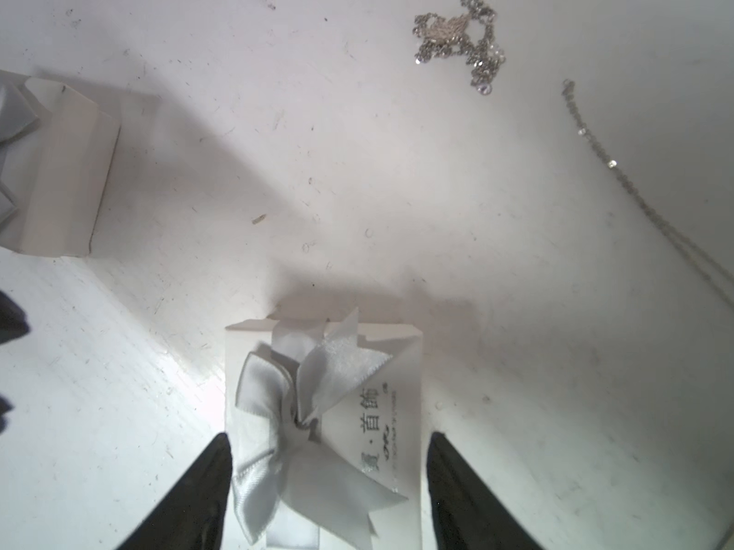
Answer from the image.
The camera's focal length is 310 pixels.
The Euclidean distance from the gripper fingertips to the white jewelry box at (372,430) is 1.0in.
